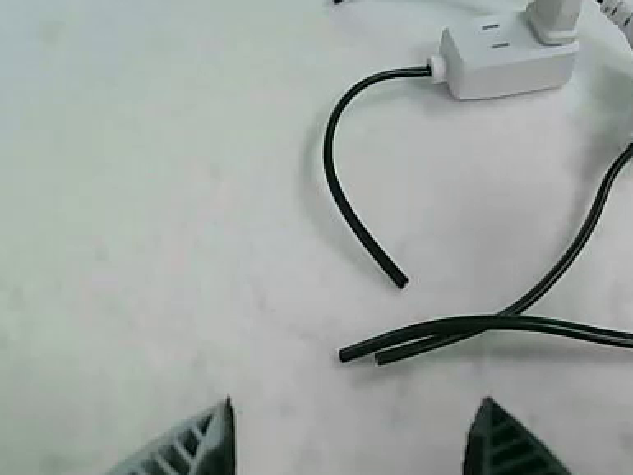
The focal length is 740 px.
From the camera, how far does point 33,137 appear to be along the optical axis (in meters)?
0.307

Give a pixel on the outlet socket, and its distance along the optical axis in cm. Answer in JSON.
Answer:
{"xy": [499, 58], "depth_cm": 29.6}

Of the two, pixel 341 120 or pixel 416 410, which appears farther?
pixel 341 120

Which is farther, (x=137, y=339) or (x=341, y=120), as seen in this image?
(x=341, y=120)

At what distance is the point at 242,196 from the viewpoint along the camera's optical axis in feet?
0.935

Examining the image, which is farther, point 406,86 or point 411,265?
point 406,86

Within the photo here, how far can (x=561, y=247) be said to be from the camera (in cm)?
26.7

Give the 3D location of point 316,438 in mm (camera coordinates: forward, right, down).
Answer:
(227, 0, 62)

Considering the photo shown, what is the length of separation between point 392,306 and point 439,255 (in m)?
0.027

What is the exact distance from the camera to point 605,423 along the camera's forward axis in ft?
0.746

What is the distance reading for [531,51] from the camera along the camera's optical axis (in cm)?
29.6

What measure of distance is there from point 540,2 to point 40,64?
213mm

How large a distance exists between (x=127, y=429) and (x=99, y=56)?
18.1 cm

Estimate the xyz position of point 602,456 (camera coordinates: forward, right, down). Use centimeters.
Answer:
(22.2, 8.5, 6.5)

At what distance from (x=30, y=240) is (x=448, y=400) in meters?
0.163

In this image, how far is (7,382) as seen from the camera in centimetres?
24.1

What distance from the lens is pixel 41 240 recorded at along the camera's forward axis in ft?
0.903

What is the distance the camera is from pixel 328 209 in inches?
11.02
